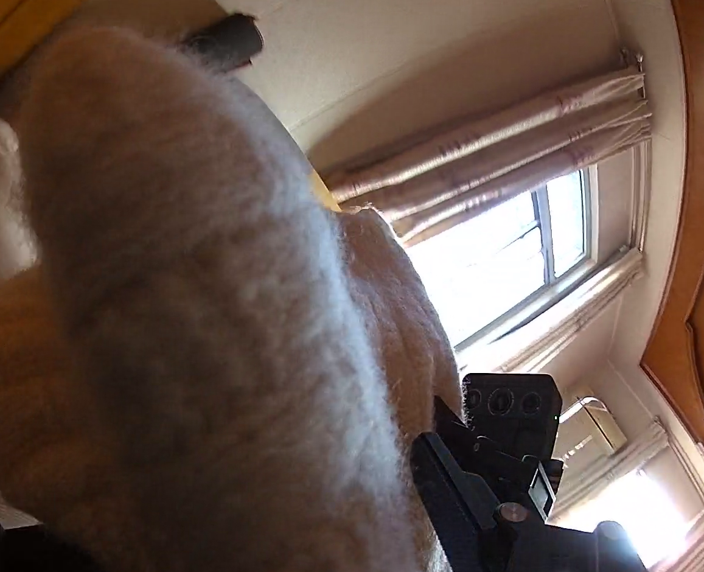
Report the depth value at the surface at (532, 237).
7.3 feet.
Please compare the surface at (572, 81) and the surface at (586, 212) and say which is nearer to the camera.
The surface at (572, 81).
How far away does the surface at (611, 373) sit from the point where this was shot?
10.3 feet.
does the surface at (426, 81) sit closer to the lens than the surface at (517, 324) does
Yes.
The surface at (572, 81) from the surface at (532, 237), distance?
3.4 feet.
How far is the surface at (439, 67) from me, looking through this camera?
4.3 feet.
